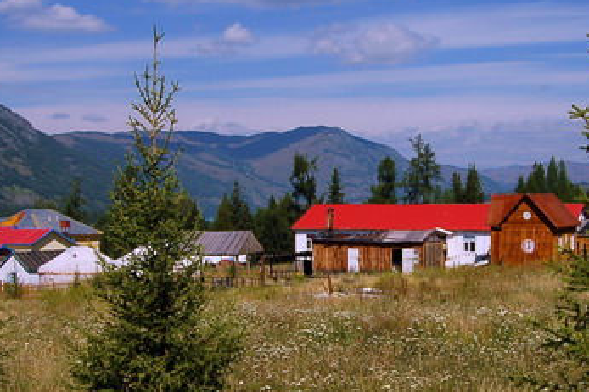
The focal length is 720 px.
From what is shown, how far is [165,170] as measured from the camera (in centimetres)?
839

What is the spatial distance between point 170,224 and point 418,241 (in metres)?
49.3

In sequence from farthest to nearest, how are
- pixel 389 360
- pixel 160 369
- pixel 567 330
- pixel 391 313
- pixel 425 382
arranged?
pixel 391 313, pixel 389 360, pixel 425 382, pixel 160 369, pixel 567 330

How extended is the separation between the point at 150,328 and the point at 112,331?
0.41 metres

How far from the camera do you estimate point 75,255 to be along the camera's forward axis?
61.3 metres

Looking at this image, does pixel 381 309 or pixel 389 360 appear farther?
pixel 381 309

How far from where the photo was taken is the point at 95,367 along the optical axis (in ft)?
25.4

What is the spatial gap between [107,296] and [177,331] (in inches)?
37.3

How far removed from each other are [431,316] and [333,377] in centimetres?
725

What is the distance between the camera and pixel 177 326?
788cm

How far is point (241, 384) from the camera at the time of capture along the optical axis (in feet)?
32.5

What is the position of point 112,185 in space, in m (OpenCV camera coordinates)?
(-2.18, -0.11, 8.67)

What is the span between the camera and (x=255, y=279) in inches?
1803

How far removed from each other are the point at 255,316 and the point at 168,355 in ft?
38.2

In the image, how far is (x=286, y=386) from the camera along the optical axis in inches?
384

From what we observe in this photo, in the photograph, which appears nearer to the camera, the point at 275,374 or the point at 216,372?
the point at 216,372

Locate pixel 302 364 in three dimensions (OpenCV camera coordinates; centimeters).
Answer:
(14, 265, 1112)

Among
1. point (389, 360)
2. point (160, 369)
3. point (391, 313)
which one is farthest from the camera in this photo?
point (391, 313)

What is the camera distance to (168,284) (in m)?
8.01

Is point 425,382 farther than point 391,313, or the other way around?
point 391,313

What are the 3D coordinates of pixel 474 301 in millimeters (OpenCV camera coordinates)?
(5600, 3290, 21979)

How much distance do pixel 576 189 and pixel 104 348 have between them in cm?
513

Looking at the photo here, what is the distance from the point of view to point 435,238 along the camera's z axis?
189ft
